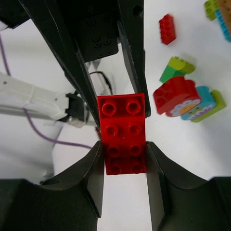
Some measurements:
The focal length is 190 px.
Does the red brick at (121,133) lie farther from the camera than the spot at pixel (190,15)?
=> No
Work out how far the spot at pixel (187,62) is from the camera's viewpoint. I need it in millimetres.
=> 360 mm
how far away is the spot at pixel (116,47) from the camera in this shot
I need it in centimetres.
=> 19.3 cm
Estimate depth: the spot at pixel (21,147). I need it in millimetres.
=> 1153 mm
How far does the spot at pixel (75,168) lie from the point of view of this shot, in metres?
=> 0.092 m
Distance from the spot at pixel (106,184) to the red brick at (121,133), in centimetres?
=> 49.7 cm
